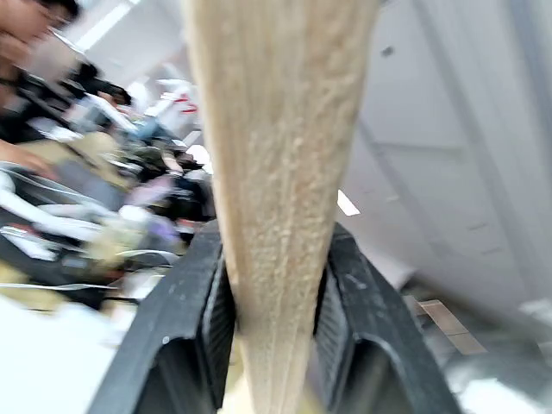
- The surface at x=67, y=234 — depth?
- 56.4 cm
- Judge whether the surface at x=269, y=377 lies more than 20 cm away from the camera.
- no
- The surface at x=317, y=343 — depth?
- 6.9 cm
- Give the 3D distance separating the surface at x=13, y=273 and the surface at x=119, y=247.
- 17.0 cm
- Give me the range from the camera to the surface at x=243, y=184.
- 5.2 cm
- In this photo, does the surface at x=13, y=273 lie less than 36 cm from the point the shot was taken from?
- no
